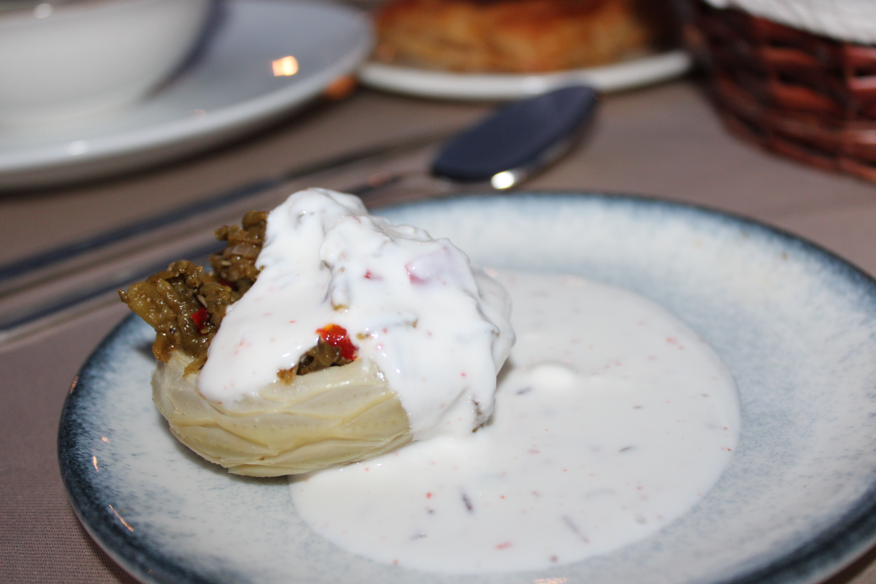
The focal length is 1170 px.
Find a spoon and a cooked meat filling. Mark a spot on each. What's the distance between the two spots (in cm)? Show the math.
Spoon: at (504, 144), depth ≈ 41.2 cm
Cooked meat filling: at (209, 297), depth ≈ 26.4 cm
Offset in the image plane ≈ 9.2 cm
Depth offset = 41.2 - 26.4 = 14.8 cm
Distance = √(offset in the image plane² + depth offset²) = √(9.2² + 14.8²) = 17.4 cm
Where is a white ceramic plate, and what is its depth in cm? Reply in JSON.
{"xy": [525, 81], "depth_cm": 46.5}
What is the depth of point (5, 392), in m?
0.302
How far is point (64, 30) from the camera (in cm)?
40.0
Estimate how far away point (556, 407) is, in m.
0.268
